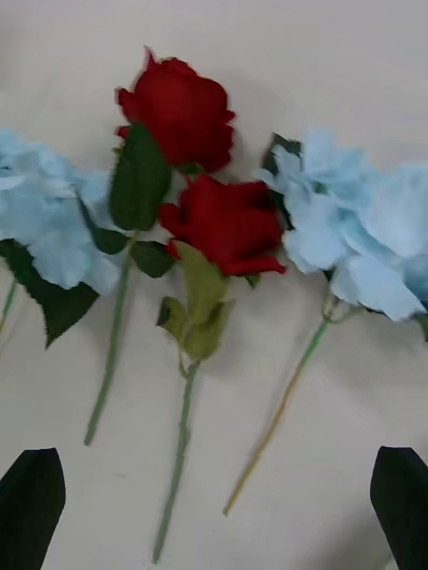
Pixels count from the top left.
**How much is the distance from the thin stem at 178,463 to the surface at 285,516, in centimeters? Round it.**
9 cm

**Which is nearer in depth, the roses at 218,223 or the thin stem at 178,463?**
the roses

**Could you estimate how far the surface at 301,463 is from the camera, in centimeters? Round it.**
26 cm

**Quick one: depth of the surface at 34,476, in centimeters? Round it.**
9 cm

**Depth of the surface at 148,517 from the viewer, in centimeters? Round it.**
29 cm

